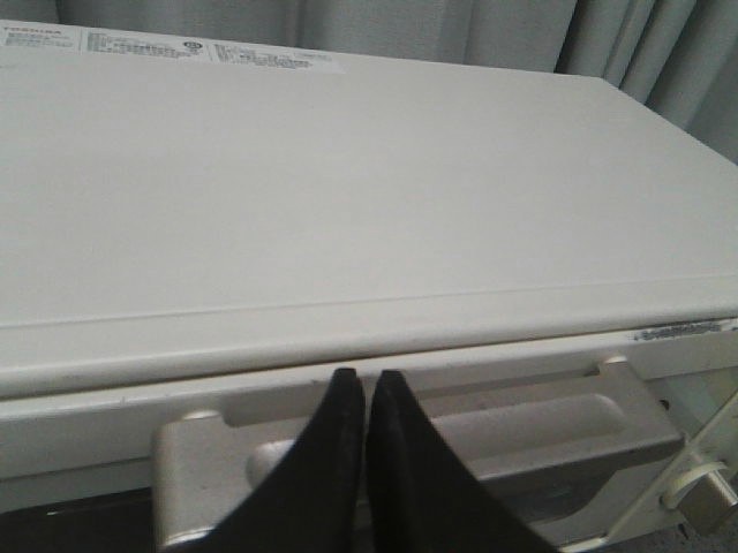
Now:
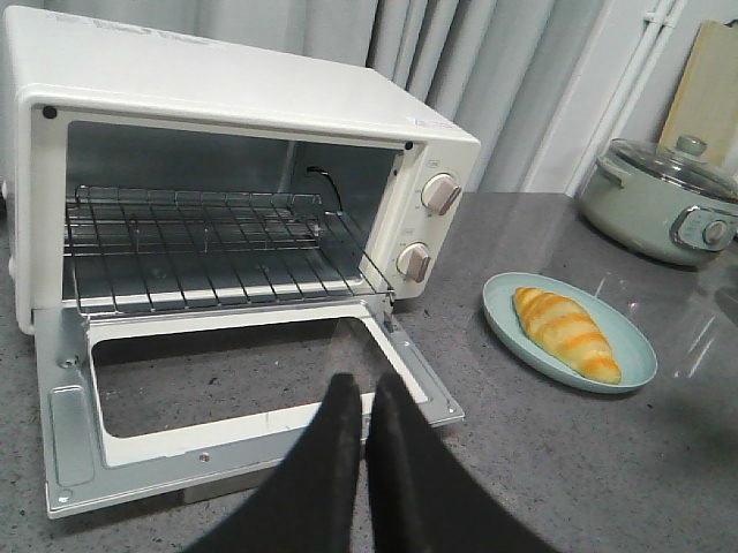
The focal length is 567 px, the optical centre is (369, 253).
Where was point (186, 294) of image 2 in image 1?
out of view
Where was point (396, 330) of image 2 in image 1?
out of view
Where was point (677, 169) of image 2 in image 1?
out of view
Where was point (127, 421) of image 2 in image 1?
out of view
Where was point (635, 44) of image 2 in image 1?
out of view
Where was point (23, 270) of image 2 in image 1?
out of view
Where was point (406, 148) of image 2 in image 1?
out of view
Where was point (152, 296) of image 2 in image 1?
out of view
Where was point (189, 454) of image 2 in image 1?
out of view
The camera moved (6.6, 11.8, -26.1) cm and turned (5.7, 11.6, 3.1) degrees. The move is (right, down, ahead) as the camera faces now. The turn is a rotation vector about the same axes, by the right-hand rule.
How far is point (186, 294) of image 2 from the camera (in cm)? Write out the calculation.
In image 1: out of view, so can't triangulate
Estimated depth ≈ 46.2 cm
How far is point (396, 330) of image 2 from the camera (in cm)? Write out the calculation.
In image 1: out of view, so can't triangulate
Estimated depth ≈ 51.5 cm
